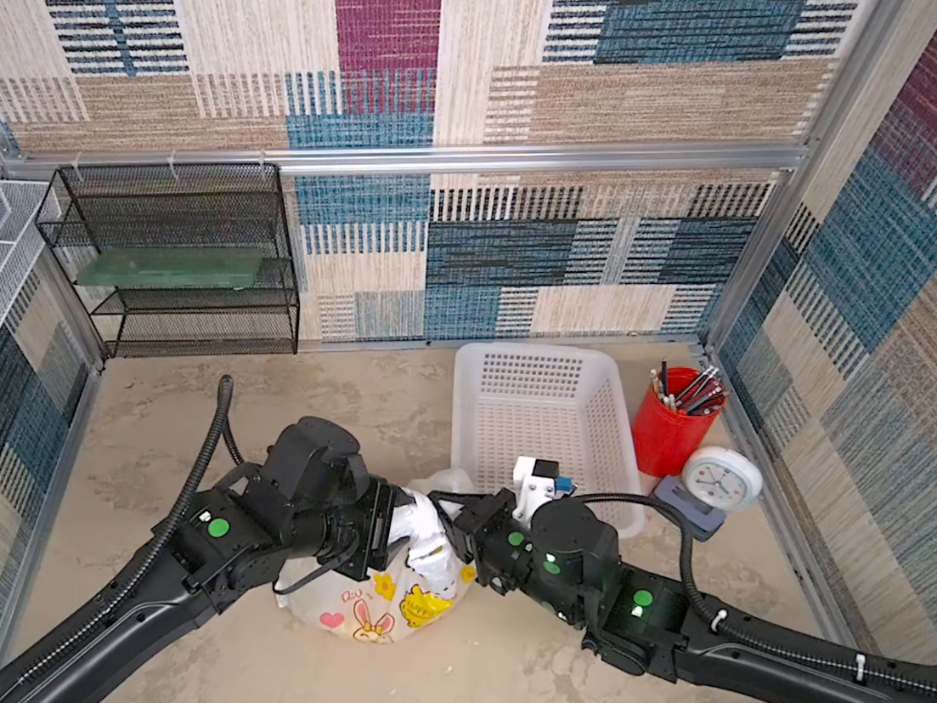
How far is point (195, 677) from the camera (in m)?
0.853
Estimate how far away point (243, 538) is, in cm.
48.3
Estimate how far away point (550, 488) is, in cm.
69.6
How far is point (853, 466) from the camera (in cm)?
92.0
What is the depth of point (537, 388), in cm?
111.6
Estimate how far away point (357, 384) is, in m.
1.184
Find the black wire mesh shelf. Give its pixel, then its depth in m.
(172, 255), 1.082 m
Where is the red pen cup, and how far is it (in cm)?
(670, 441), 98.7 cm
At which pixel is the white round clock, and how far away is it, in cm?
(727, 479), 96.2 cm
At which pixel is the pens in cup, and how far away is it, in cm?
(704, 394), 97.0 cm
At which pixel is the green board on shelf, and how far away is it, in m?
(140, 268), 0.989 m
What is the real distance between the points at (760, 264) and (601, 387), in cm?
36.4
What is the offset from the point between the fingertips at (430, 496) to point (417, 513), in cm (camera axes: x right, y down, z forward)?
-1.7, 1.2, -5.0
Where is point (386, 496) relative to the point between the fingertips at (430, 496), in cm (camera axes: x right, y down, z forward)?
-5.0, -1.4, -10.5
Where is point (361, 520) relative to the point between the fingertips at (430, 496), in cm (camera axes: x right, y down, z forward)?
-7.4, 0.6, -12.4
